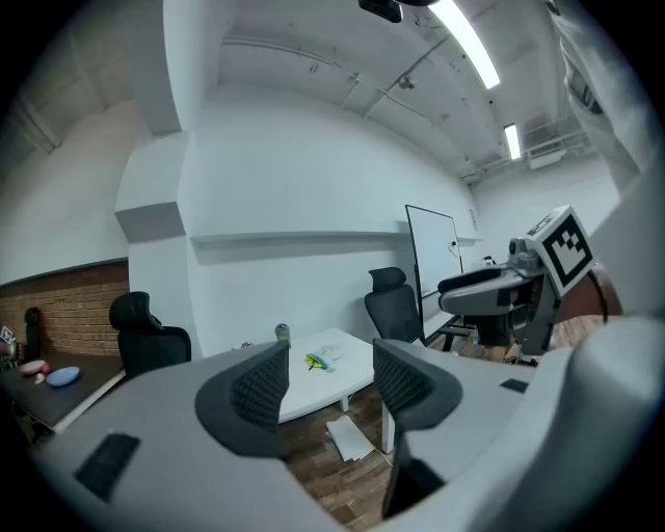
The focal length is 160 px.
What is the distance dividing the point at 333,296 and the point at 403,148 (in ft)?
7.618

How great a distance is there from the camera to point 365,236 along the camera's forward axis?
147.0 cm

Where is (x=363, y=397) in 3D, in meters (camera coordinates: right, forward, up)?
(0.260, 1.061, -1.114)

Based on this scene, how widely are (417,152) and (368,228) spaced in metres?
2.065

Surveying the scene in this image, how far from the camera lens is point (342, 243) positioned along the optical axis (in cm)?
134.0

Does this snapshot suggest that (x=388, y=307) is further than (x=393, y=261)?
No

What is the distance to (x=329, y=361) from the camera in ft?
2.113

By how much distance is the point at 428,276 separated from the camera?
1401 millimetres

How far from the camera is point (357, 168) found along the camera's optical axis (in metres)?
1.355

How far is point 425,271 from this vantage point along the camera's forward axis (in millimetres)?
1384

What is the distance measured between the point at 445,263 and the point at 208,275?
2.278 meters

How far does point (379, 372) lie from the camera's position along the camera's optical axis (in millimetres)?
82

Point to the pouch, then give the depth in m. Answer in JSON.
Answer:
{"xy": [319, 361], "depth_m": 0.642}

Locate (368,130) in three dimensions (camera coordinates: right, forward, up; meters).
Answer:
(0.448, 1.559, 1.646)

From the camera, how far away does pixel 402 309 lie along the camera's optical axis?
3.624ft

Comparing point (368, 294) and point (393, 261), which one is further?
point (393, 261)

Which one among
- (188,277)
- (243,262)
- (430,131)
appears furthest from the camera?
(430,131)

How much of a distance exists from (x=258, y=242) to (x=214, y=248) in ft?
0.980
